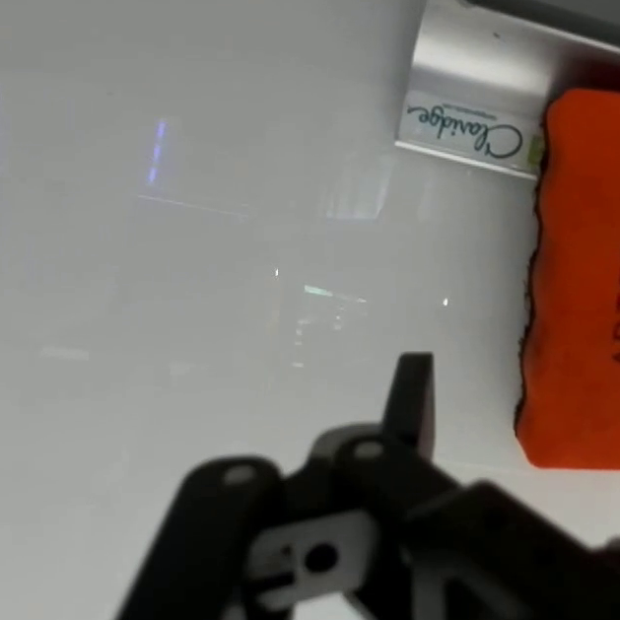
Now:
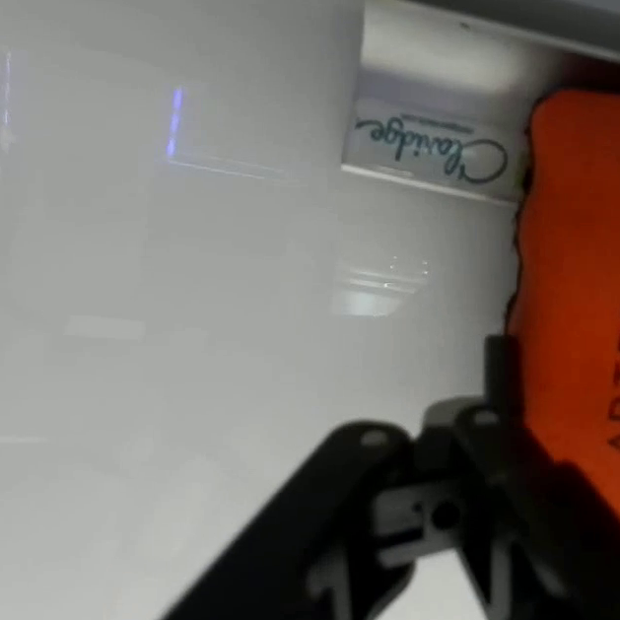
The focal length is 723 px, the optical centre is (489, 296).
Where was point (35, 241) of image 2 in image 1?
[137, 203]
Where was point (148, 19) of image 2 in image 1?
[246, 26]
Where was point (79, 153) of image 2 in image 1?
[181, 131]
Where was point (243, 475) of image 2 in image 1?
[292, 409]
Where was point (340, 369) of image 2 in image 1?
[378, 316]
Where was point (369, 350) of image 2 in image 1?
[403, 300]
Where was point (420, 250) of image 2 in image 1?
[448, 216]
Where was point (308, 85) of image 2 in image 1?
[367, 81]
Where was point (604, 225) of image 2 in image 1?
[601, 183]
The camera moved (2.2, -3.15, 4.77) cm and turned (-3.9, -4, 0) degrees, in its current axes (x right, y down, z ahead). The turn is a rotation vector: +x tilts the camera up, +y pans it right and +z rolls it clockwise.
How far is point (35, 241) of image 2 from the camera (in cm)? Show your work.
Match in image 1: (137, 203)
Lens distortion: small
Corrected for the turn = (137, 203) rotated by (3.9, 4, 0) degrees = (194, 156)
Parallax in x = 194 − 35 = 159 px
Pixels from centre = 194 − 489 = -295 px
Depth = (focal length × move right − pixels from centre × move ahead) / parallax = (723 × 2.2 − (-295) × 4.77) / 159 = (1590.6 − (-1407.15)) / 159 = 2997.75 / 159 = 18.9 cm
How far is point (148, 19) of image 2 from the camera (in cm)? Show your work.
Match in image 1: (246, 26)
Lens distortion: small
Corrected for the turn = (246, 26) rotated by (3.9, 4, 0) degrees = (295, -25)
Parallax in x = 295 − 148 = 147 px
Pixels from centre = 295 − 489 = -194 px
Depth = (focal length × move right − pixels from centre × move ahead) / parallax = (723 × 2.2 − (-194) × 4.77) / 147 = (1590.6 − (-925.38)) / 147 = 2515.98 / 147 = 17.1 cm
